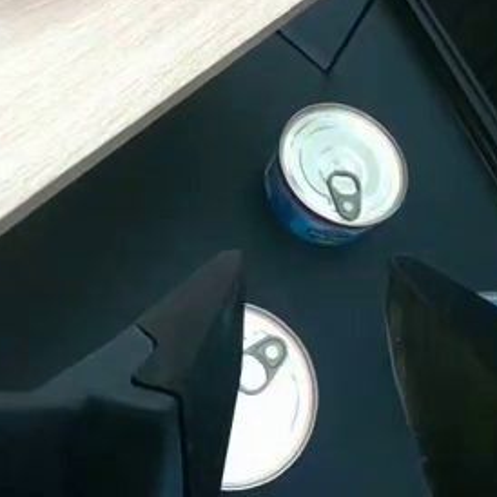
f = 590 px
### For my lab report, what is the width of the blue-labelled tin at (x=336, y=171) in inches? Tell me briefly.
Around 3.5 inches across.

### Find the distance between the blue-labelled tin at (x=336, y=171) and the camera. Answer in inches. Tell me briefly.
About 14.2 inches.

